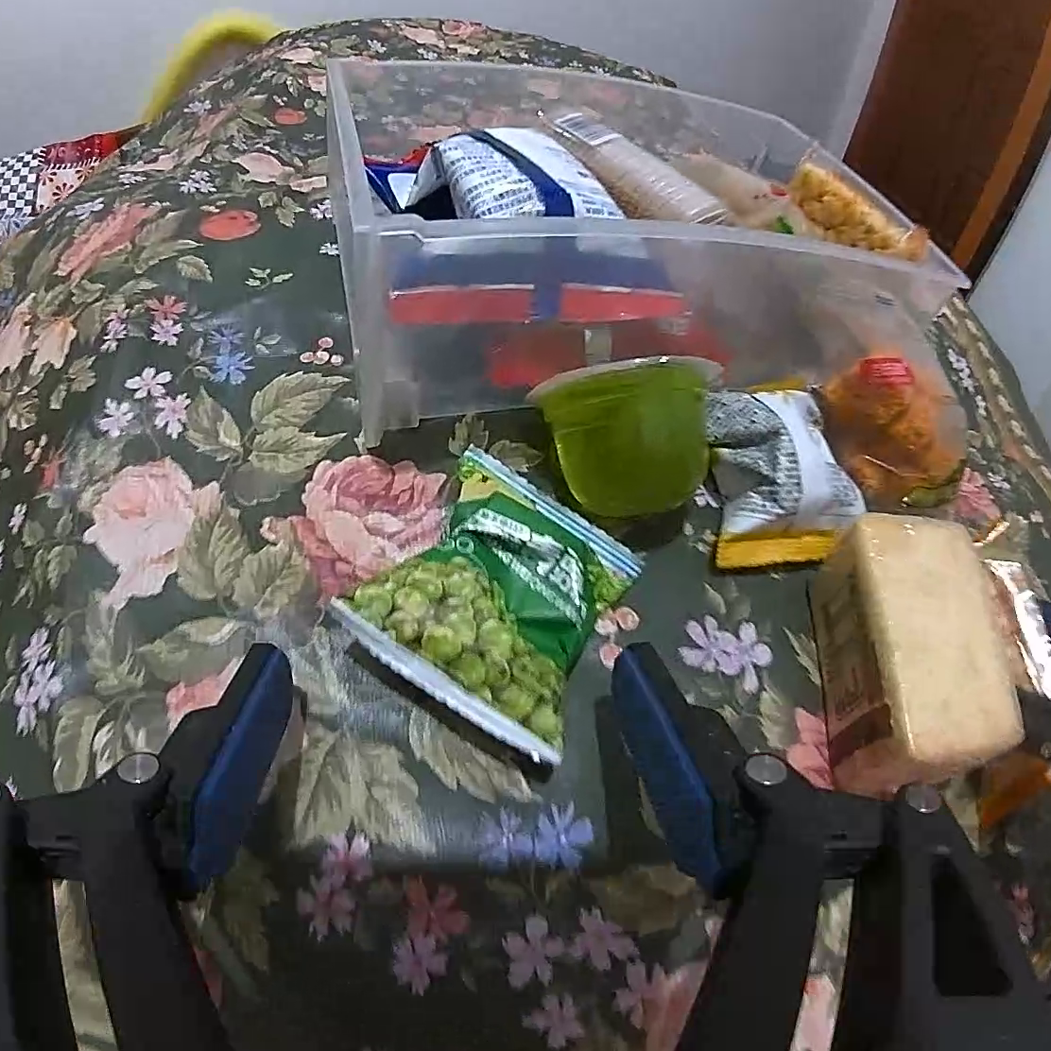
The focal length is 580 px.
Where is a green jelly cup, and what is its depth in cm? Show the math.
Location: (619, 440)
Opposite edges: (620, 361), (643, 518)
Span in the image = sqrt((643 - 620)**2 + (518 - 361)**2) = 159 px
Real span ~ 4.3 cm
Distance from the camera = focal length * real span / span in the image = 580 * 4.3 / 159 = 15.7 cm
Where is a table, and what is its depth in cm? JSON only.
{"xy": [151, 479], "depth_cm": 16.3}
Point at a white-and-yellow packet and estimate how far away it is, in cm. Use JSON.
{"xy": [783, 479], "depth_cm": 14.9}
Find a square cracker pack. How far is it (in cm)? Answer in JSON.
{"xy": [917, 638], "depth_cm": 10.8}
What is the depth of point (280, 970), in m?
0.090
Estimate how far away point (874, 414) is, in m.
0.163
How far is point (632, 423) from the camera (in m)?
0.146
